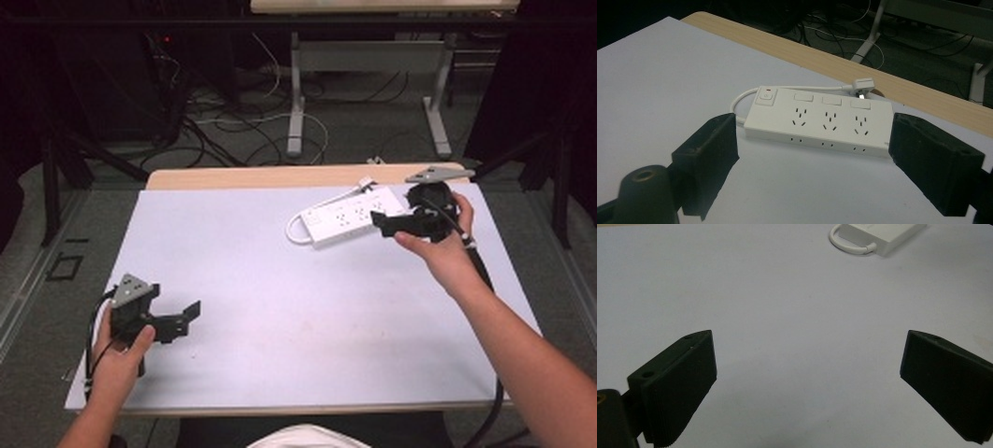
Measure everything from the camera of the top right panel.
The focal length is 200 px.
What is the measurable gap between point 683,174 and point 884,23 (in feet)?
6.92

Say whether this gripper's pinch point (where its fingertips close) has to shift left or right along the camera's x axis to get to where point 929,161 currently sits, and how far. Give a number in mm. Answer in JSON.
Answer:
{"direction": "right", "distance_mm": 41}

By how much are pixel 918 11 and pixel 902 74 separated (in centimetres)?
43.2

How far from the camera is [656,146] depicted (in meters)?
0.29

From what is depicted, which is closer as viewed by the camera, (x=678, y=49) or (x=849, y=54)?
(x=678, y=49)

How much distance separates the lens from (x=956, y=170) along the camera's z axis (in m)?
0.07

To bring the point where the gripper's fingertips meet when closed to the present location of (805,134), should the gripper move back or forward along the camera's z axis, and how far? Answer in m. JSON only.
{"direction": "forward", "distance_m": 0.166}

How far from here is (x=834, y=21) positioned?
1.82m

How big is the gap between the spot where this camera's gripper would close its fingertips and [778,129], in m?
0.17

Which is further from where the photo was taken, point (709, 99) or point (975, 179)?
point (709, 99)

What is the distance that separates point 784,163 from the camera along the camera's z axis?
27.7 cm

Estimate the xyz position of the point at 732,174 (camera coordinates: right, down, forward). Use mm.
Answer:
(-81, 82, 267)

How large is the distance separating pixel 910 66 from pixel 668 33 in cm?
148.6

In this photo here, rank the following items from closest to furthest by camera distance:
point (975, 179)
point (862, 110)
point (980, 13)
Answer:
point (975, 179) → point (862, 110) → point (980, 13)

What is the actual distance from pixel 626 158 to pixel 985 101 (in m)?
1.70

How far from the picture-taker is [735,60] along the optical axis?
419 millimetres

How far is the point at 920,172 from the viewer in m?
0.08

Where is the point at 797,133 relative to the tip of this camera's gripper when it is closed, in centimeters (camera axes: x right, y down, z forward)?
(-0.5, 2.3, 16.8)

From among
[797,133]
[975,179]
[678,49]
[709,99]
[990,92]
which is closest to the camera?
[975,179]

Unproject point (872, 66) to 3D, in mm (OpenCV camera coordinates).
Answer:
(547, -318, 1432)

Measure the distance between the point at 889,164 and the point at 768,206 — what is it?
17.1 centimetres

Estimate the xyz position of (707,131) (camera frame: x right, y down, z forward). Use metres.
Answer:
(-0.033, 0.008, 0.077)

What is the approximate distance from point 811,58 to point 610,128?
38.4 cm

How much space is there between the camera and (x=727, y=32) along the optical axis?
0.53 meters

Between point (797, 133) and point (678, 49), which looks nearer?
point (797, 133)

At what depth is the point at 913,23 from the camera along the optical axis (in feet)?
5.91

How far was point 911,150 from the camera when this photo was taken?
0.08 m
